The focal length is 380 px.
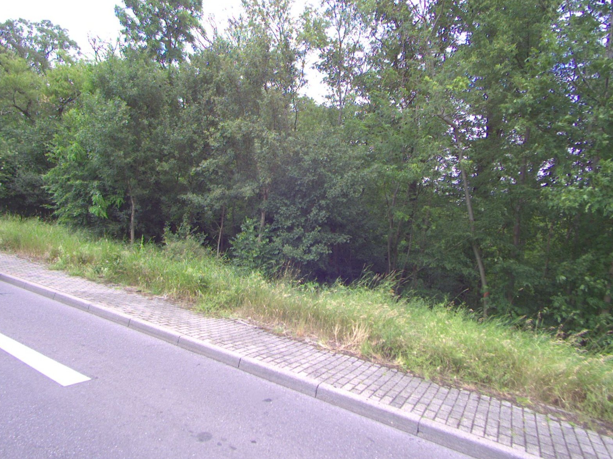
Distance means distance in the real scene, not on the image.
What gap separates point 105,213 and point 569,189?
1477 cm

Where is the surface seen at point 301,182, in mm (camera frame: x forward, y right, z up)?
(11359, -175, 1328)

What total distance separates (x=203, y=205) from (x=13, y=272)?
6.73 meters

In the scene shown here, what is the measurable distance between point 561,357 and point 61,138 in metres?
22.4

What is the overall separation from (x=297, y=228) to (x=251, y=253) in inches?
60.2

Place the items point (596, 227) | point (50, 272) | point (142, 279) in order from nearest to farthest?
point (142, 279), point (50, 272), point (596, 227)

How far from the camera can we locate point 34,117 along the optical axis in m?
20.7

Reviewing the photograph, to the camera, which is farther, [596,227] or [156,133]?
[156,133]

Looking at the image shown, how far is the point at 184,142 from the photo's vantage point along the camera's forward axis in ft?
46.0

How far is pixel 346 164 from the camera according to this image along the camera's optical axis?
11290mm

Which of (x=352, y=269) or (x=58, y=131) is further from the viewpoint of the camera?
(x=58, y=131)

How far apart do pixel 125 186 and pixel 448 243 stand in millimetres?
12266

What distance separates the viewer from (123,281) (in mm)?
7851

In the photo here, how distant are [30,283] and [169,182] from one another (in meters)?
8.42

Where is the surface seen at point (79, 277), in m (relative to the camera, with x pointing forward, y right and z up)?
(8.01, -4.89, -1.00)

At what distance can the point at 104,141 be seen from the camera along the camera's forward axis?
13.8 m

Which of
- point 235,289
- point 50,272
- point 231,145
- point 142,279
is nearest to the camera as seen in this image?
point 235,289

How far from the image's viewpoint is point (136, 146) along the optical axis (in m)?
14.7

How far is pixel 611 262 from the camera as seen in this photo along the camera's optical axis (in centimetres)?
882

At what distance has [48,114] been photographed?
21.4 metres

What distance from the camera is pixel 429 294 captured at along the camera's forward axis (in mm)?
13434

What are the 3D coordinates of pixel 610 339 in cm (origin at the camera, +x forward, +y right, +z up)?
(880, 673, -237)

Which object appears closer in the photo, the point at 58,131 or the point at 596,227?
the point at 596,227
